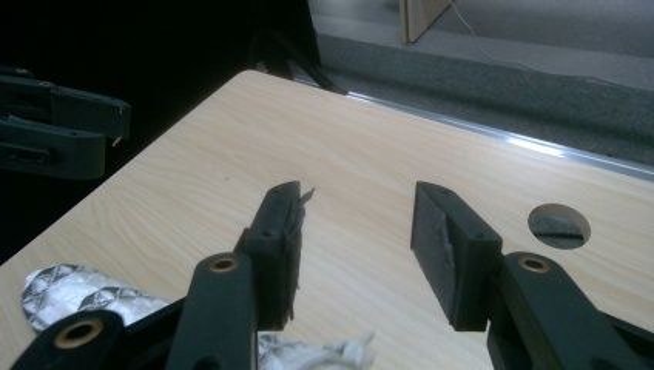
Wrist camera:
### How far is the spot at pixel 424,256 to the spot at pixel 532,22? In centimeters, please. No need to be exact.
194 cm

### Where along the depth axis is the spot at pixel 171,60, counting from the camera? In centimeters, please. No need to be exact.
113 cm

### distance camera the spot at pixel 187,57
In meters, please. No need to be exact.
1.17 m

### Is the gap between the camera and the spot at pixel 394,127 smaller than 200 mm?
no

